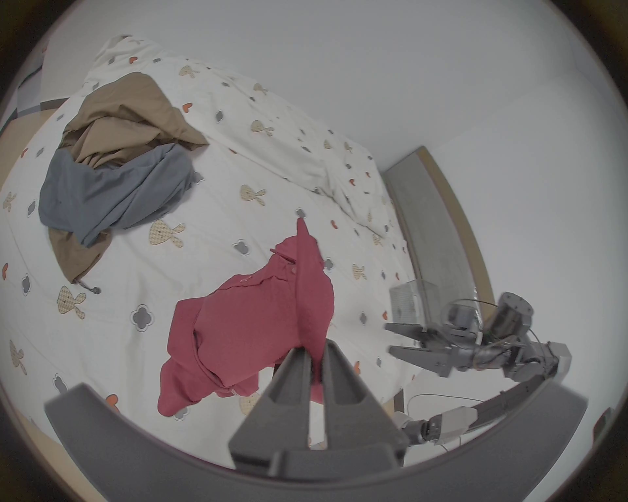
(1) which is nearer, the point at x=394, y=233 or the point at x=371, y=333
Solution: The point at x=371, y=333
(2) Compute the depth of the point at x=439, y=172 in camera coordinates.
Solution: Around 1002 mm
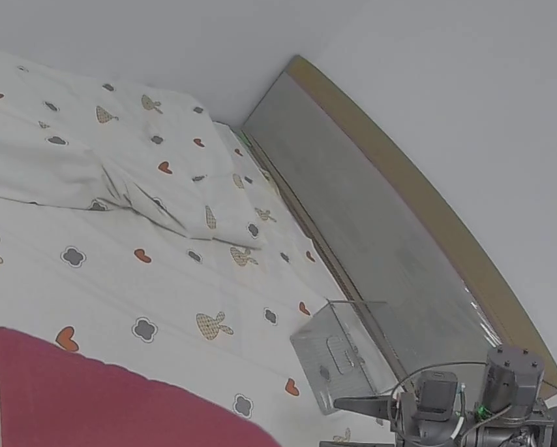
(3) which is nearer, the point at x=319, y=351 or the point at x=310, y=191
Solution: The point at x=319, y=351
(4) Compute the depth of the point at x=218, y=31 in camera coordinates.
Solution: Around 1133 mm
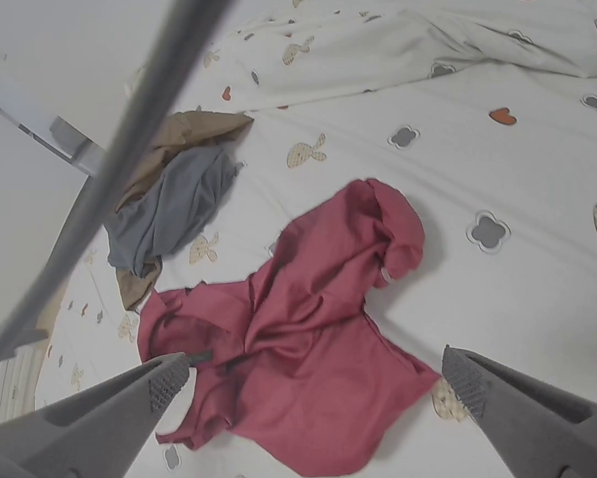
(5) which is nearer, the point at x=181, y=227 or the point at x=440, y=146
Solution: The point at x=440, y=146
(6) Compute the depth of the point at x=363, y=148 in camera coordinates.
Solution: Around 420 mm
